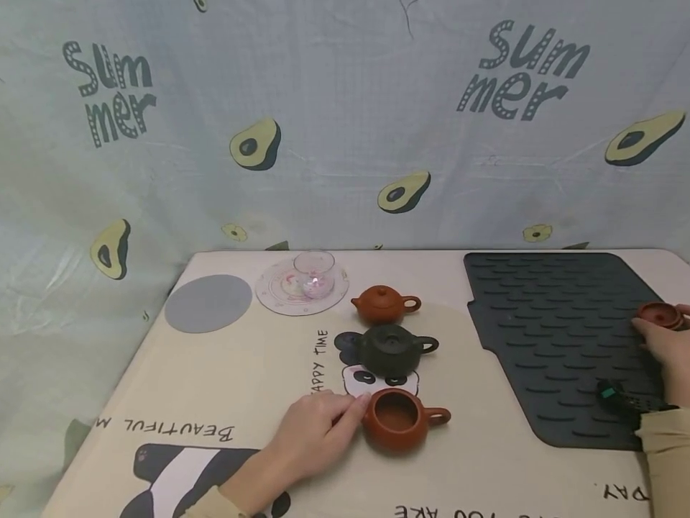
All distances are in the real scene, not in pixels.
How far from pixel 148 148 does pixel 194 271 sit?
0.28m

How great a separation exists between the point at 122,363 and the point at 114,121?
1.269ft

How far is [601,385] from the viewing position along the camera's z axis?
473mm

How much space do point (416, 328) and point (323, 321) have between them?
0.16 metres

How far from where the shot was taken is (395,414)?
0.45m

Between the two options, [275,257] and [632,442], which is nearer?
[632,442]

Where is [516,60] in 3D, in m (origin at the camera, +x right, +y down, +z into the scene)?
(0.240, -0.309, 0.501)

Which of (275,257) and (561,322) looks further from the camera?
(275,257)

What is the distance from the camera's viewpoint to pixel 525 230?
2.336ft

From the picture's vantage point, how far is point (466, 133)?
0.57m

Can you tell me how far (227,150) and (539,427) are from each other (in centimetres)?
63.4

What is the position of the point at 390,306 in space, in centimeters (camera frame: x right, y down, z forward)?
(7.2, 8.5, 56.1)

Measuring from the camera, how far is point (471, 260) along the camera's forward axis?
71.8 cm

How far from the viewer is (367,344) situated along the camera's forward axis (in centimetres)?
50.2

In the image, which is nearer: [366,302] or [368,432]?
[368,432]

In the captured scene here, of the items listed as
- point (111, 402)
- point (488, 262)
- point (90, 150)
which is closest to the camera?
point (90, 150)

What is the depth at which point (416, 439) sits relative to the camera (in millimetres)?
411

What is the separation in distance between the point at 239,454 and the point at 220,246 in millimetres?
455

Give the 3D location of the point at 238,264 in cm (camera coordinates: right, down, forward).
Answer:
(-22.3, 1.4, 70.4)

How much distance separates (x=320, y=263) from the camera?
597 mm

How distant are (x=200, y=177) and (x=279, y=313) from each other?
310 millimetres

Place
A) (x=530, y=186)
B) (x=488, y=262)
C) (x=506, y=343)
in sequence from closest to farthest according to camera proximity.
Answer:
(x=506, y=343), (x=530, y=186), (x=488, y=262)

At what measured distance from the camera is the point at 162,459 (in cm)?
40.9
